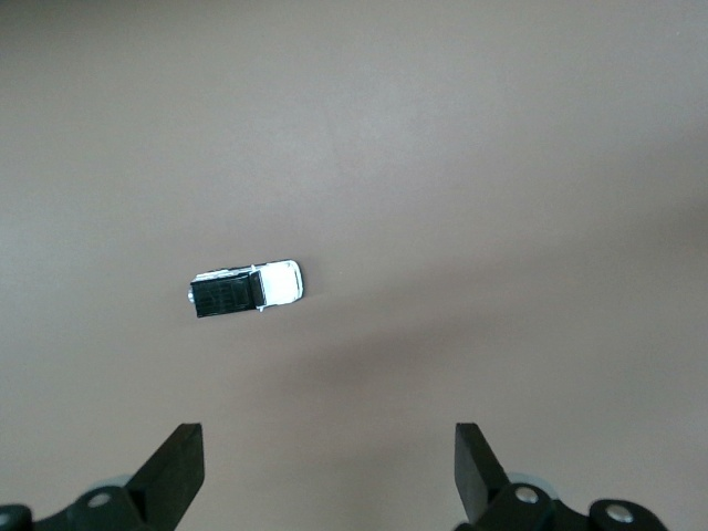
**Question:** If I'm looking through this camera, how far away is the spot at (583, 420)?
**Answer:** 556 millimeters

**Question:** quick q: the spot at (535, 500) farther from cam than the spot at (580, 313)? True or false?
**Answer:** false

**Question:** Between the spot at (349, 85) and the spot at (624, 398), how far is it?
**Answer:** 525 millimeters

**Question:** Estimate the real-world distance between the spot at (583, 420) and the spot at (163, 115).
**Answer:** 652 millimeters

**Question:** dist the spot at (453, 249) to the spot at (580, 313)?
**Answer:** 181 millimeters

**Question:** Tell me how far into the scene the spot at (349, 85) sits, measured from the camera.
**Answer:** 499 millimeters

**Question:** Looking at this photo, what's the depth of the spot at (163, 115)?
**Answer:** 507 millimeters

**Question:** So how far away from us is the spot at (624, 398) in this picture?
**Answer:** 551 millimeters

